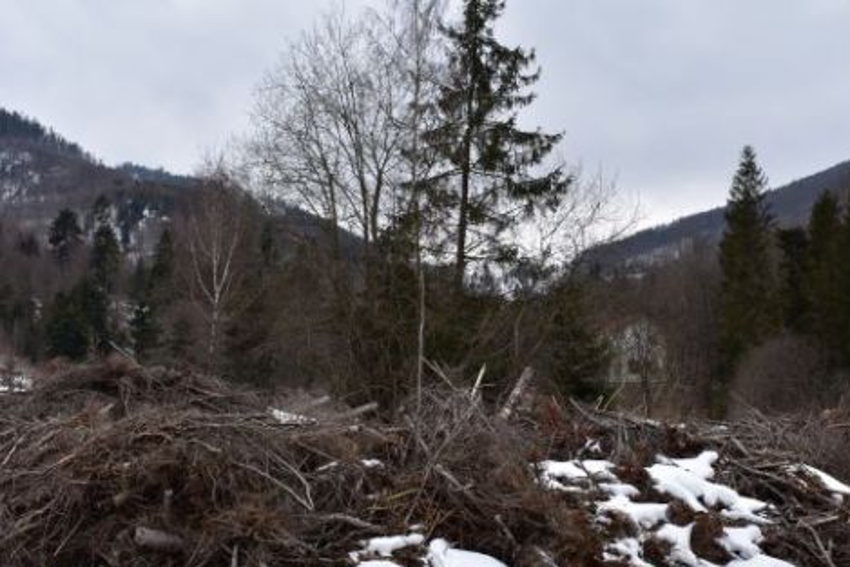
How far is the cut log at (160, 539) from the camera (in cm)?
682.0
